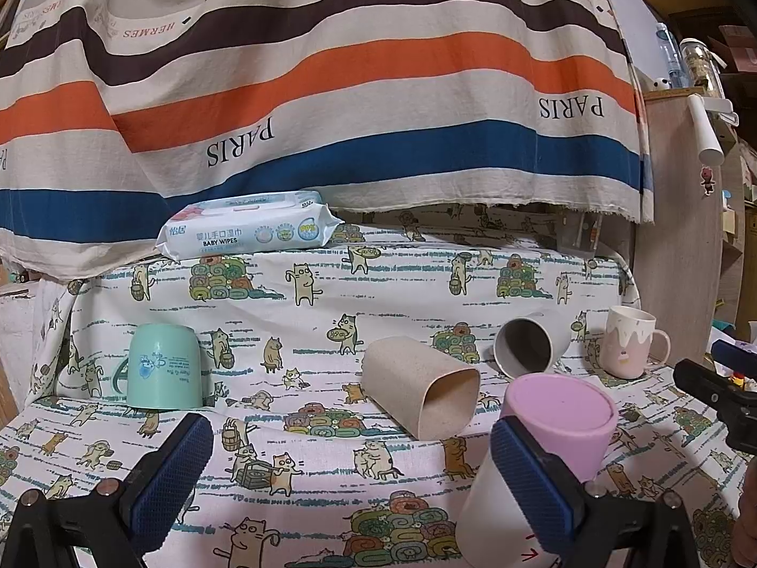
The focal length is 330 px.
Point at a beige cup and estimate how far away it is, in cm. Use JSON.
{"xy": [421, 387], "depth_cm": 25.4}
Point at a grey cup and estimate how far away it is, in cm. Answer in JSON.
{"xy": [525, 346], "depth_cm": 41.6}
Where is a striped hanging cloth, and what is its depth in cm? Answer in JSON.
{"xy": [298, 97], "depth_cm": 36.6}
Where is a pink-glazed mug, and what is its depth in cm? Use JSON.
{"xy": [627, 349], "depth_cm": 33.8}
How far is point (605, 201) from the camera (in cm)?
34.9
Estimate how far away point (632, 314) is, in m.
0.372
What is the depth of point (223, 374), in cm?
39.1
